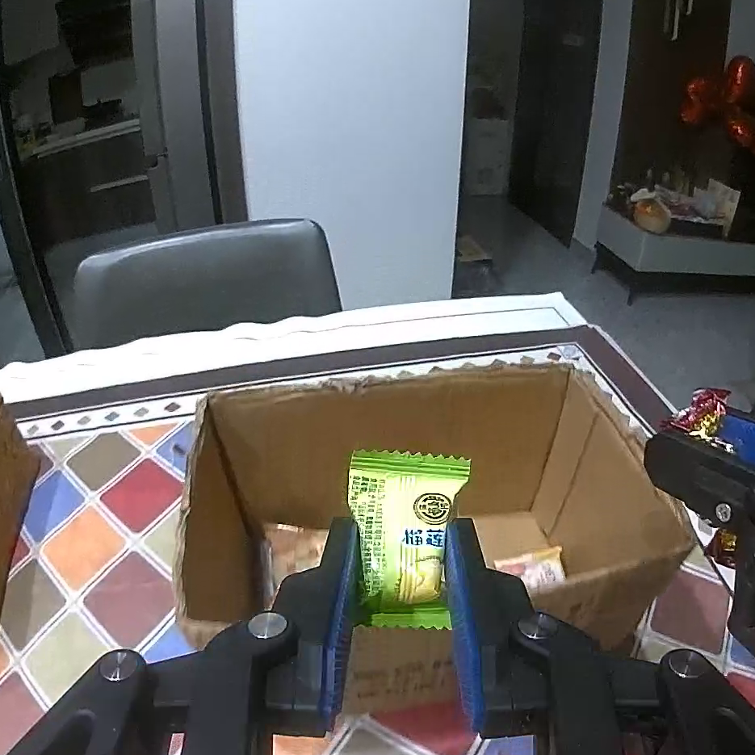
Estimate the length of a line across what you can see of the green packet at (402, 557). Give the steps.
True span: about 4.3 cm
Endpoints: (398, 626), (410, 454)
Apparent span = sqrt((410 - 398)^2 + (626 - 454)^2) = 172 px
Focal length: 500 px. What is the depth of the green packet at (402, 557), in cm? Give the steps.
Distance = focal length * true span / apparent span = 500 * 4.3 / 172 = 12.5 cm
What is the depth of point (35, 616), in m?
0.294
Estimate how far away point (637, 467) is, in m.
0.245
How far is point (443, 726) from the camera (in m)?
0.266
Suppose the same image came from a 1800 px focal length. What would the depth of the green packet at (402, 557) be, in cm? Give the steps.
Distance = focal length * true span / apparent span = 1800 * 4.3 / 172 = 45.0 cm
